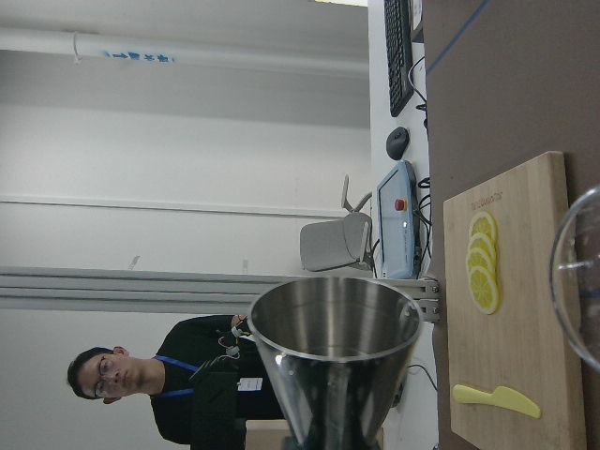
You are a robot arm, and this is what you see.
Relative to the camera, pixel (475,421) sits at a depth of 547 millimeters.
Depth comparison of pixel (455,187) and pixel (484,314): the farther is pixel (455,187).
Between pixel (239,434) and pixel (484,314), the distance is 916 millimeters.
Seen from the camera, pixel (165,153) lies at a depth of 2691 millimeters.
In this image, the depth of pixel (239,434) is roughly 1219 millimeters.
